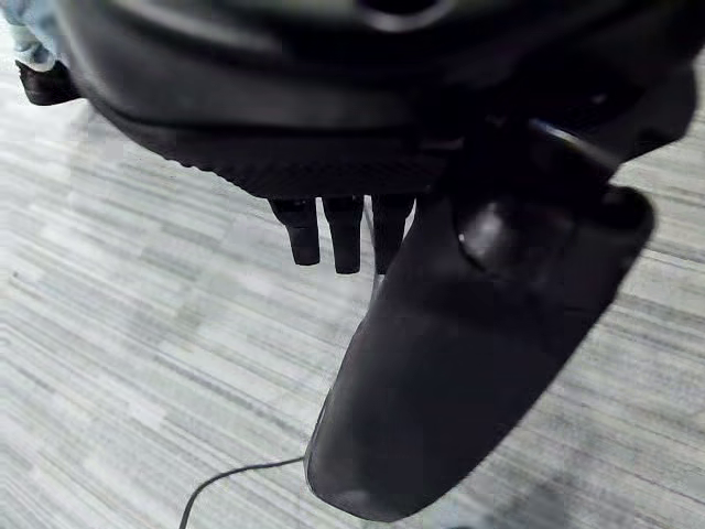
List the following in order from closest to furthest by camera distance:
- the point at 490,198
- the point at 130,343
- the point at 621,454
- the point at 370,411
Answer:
the point at 490,198
the point at 370,411
the point at 621,454
the point at 130,343

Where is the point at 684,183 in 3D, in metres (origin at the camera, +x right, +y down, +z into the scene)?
(0.579, -0.176, 0.605)

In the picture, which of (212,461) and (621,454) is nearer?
(621,454)

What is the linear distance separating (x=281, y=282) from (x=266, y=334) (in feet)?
0.357

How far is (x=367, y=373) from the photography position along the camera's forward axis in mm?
77

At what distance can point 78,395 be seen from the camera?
2.197ft

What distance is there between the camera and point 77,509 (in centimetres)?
58.6

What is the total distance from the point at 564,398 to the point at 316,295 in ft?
1.503

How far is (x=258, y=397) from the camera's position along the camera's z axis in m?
0.606

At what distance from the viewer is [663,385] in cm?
50.2

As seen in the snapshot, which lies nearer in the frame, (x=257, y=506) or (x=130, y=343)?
(x=257, y=506)

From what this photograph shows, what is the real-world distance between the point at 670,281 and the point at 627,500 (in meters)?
0.348

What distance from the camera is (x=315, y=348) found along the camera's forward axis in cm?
62.0

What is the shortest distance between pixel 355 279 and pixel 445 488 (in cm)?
57.1

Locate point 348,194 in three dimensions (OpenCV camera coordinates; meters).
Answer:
(-0.004, -0.017, 0.068)

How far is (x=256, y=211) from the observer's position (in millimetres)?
768

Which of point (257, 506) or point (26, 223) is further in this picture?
point (26, 223)

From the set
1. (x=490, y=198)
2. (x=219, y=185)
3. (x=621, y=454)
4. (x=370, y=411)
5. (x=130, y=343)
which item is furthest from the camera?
(x=219, y=185)

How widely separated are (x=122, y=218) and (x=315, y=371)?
2.149 ft

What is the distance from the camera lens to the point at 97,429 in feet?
2.087

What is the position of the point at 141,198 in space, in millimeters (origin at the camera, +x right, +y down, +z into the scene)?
(-581, -205, 851)

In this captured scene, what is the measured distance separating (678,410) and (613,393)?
0.087 m

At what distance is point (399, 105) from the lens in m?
0.044
